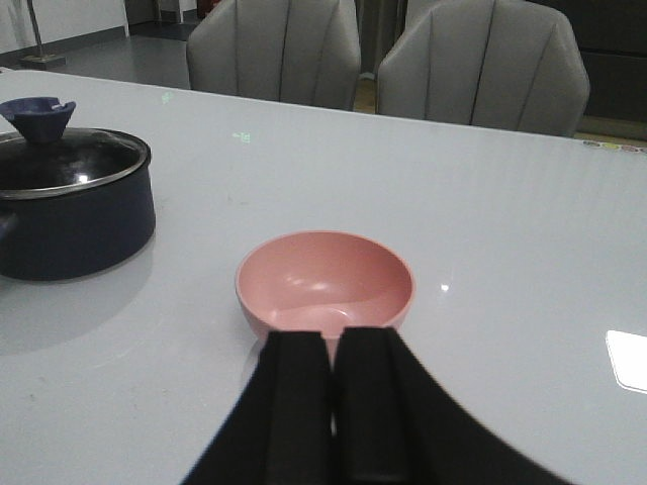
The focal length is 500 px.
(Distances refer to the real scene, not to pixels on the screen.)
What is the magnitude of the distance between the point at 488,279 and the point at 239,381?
0.26 m

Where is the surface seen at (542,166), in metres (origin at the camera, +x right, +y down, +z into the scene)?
(0.328, -0.096, 0.739)

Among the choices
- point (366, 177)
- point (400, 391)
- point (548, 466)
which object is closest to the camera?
point (400, 391)

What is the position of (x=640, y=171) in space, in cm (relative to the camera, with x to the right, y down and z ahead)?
(47.3, -8.9, 74.1)

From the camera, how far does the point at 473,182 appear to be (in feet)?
2.24

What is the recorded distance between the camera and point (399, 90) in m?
1.22

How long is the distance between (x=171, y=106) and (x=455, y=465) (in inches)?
36.16

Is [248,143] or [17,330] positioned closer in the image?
[17,330]

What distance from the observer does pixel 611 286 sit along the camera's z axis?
487 mm

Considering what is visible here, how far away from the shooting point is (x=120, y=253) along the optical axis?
469mm

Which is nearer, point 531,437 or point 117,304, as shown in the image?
point 531,437

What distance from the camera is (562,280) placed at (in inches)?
19.36

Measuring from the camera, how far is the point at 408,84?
1.22 m

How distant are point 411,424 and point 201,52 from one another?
137.8 centimetres

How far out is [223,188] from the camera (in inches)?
24.80

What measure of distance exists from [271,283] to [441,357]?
150 millimetres

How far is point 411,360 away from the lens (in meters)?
0.10
